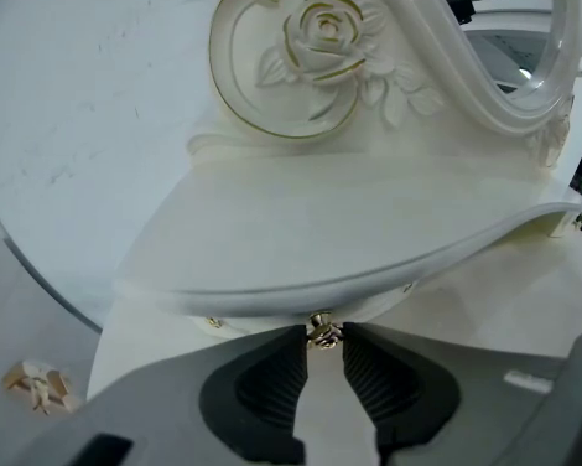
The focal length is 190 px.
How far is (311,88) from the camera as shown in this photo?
12.7 centimetres

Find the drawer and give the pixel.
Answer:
(258, 322)

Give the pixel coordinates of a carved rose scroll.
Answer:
(321,39)

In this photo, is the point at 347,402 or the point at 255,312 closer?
the point at 255,312

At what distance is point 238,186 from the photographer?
0.452ft

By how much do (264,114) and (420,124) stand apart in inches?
6.00

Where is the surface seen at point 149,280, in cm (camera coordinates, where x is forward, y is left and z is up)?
(7.8, 6.7, -2.2)

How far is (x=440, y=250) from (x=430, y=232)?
0.01 metres

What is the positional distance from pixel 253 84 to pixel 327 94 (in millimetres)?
59

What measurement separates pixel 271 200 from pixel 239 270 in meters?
0.06

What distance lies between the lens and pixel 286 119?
13.9 cm

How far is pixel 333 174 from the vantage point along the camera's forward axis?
0.14 m

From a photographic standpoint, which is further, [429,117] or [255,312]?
[429,117]

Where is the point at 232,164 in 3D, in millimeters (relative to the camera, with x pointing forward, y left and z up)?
(156, 51, 59)

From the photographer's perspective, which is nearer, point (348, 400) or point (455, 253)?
point (455, 253)

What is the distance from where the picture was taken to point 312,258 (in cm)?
7.9

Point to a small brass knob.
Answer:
(321, 327)

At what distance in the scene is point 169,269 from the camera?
8.2cm

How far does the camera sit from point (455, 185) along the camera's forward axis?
0.12 m

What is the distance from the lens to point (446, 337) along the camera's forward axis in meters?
0.12
